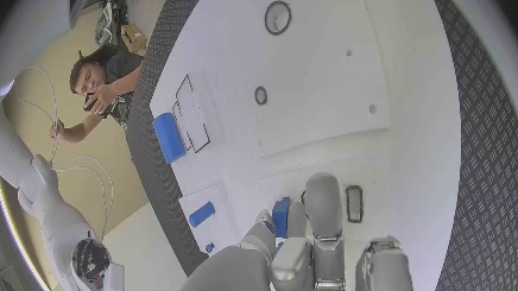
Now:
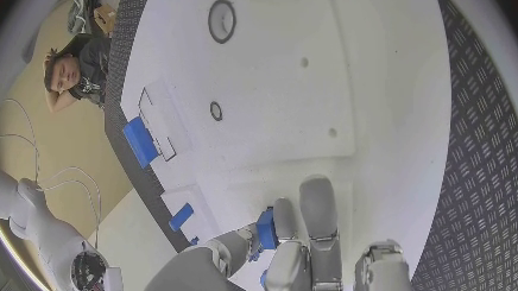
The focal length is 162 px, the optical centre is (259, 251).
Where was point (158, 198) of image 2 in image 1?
[174, 204]
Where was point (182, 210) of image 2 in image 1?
[202, 209]
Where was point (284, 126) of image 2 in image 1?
[328, 106]
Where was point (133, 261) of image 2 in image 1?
[136, 276]
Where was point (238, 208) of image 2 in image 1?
[267, 201]
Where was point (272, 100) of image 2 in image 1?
[319, 84]
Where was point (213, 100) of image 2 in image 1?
[259, 85]
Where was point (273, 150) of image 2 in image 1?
[316, 130]
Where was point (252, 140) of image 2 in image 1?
[295, 122]
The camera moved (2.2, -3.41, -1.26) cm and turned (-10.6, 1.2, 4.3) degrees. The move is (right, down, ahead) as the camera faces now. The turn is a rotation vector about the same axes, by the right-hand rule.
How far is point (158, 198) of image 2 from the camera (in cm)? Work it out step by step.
Match in image 1: (174, 204)
Lens distortion: too large to triangulate
Depth ≈ 34.9 cm
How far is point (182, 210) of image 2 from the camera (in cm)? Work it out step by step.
Match in image 1: (202, 209)
Lens distortion: too large to triangulate
Depth ≈ 20.3 cm
